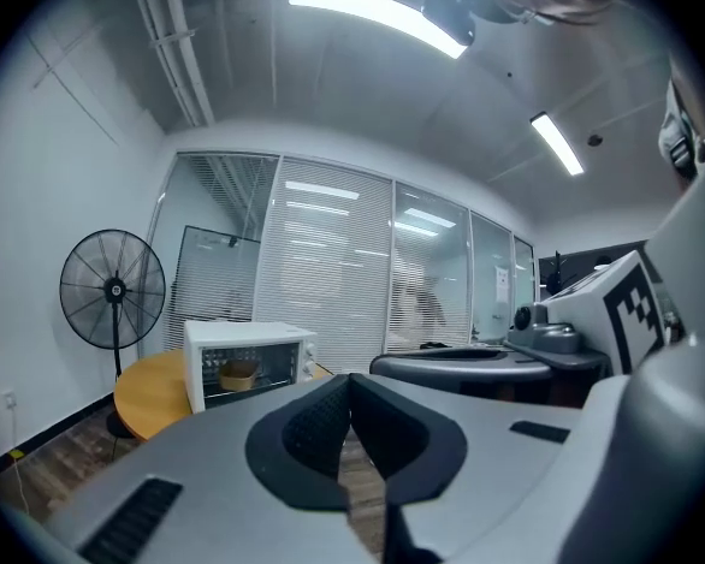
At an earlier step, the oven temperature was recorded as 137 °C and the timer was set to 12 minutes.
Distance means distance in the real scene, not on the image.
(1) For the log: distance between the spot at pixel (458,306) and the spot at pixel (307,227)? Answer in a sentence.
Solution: It comes to 5.6 feet.
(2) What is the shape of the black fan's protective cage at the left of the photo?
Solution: The fan's cage is round.
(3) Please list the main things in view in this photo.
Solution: Fan, countertop oven, table, blinds, glass partition, ceiling lights, gripper
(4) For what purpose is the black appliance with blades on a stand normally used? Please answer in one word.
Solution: Cooling
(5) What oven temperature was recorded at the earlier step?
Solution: 137 °C
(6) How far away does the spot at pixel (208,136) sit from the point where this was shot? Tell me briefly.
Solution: Roughly 3.7 feet from the viewpoint.
